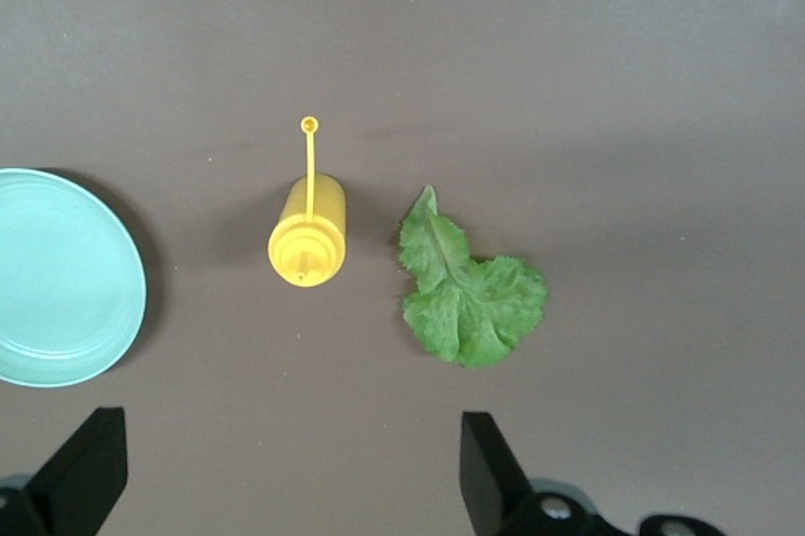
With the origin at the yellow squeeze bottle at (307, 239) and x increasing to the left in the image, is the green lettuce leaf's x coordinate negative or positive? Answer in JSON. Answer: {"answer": "negative"}
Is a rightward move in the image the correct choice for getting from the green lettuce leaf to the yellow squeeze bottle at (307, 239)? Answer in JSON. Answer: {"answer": "no"}
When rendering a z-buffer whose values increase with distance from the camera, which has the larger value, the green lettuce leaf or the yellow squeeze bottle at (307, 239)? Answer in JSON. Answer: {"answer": "the green lettuce leaf"}
